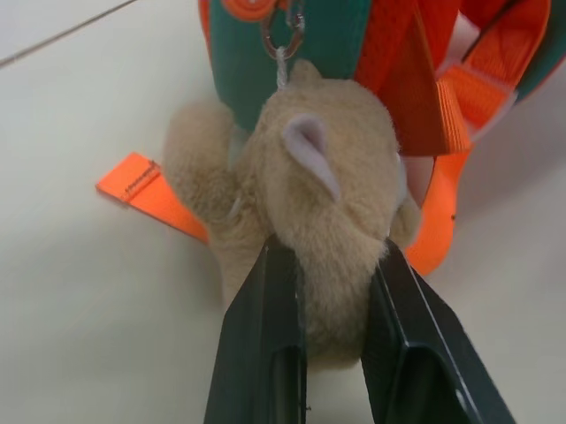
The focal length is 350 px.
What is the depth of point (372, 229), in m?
0.07
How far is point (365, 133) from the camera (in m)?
0.08
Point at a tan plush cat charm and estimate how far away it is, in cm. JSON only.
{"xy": [309, 204], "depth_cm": 7.4}
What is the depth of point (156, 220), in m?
0.15
